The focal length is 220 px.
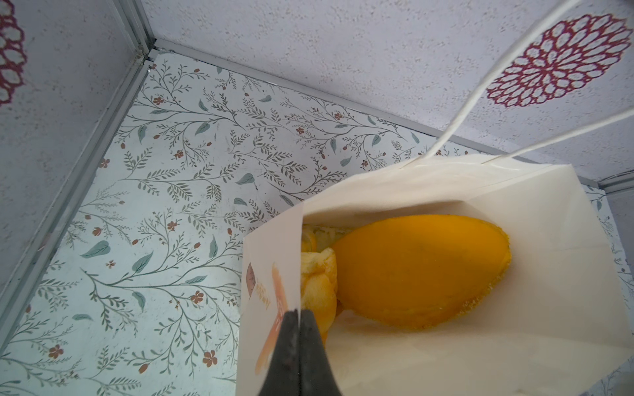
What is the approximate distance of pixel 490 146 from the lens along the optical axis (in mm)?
566

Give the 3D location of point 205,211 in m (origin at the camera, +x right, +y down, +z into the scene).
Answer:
(-0.149, 0.022, 0.355)

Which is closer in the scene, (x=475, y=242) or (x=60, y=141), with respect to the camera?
(x=475, y=242)

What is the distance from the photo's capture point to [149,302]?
0.303 m

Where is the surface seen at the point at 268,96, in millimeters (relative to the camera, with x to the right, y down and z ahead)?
(-61, -190, 449)

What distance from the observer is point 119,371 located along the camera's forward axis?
275 mm

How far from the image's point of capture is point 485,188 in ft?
0.552

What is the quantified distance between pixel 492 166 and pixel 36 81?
0.519 metres

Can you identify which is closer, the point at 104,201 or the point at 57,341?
the point at 57,341

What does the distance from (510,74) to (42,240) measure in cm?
81.0

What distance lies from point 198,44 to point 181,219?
1.131 feet

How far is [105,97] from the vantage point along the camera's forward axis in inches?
16.34

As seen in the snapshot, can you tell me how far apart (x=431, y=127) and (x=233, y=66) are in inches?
18.73

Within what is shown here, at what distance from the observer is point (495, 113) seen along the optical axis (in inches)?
19.29

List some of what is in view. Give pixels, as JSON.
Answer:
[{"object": "yellow bun", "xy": [317, 284]}, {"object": "large orange loaf", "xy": [422, 274]}]

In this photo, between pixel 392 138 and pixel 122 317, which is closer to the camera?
pixel 122 317

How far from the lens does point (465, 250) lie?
0.159 m

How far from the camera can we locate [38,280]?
287 mm
